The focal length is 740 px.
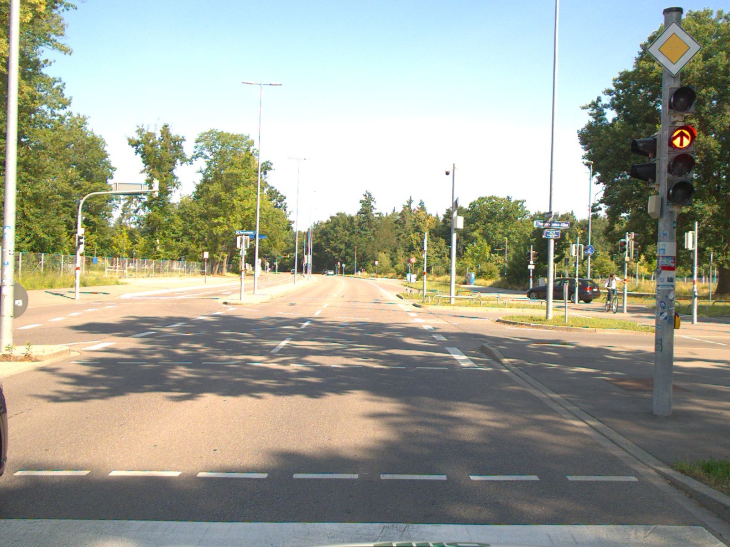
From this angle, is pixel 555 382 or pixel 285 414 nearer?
pixel 285 414

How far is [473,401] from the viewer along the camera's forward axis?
877 centimetres

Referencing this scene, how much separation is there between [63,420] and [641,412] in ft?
19.8

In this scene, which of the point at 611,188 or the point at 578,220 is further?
the point at 611,188

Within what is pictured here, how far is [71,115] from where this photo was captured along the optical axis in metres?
57.1

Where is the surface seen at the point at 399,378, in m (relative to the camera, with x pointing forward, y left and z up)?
(10.61, -0.50, -1.44)

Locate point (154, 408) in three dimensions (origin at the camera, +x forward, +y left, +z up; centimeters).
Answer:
(819, 230, -142)

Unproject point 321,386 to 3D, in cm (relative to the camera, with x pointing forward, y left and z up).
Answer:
(983, 57, -143)

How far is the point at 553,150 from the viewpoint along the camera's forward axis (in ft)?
76.7

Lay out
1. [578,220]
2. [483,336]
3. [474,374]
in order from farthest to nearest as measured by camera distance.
[578,220] → [483,336] → [474,374]

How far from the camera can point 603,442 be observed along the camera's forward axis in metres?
6.69

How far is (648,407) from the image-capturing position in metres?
8.20

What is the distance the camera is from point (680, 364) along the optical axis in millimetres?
12321

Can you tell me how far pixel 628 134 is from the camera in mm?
50578

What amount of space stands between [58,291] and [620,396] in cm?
4012

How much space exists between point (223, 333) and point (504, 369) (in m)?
8.25

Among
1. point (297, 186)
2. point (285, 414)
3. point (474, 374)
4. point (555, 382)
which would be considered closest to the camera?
point (285, 414)

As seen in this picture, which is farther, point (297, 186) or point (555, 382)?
point (297, 186)

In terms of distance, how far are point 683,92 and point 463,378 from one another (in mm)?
4923

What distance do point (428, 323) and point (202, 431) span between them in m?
15.2

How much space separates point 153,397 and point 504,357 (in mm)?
6491

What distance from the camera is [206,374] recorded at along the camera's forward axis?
10818 mm

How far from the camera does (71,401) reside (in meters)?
8.61
